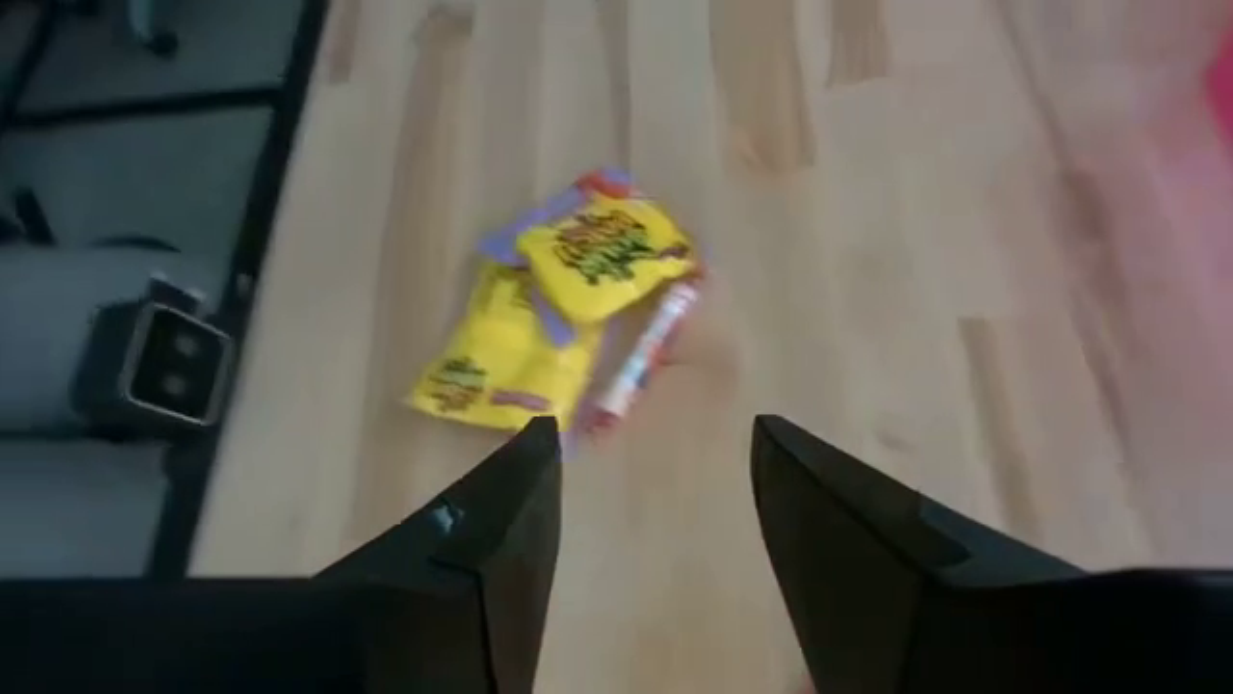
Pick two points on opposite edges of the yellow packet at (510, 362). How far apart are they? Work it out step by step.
Real size ≈ 5.9 cm
Endpoints: (457, 331), (576, 402)
Size in pixels = √((576 − 457)² + (402 − 331)²) = 139 px
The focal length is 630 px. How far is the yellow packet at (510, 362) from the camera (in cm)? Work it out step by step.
Depth = focal length × real size ÷ size in pixels = 630 × 5.9 ÷ 139 = 26.7 cm
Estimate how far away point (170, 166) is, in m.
1.526
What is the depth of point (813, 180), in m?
0.281
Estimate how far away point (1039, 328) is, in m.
0.240
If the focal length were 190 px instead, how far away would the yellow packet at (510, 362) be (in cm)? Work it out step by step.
Depth = focal length × real size ÷ size in pixels = 190 × 5.9 ÷ 139 = 8.1 cm
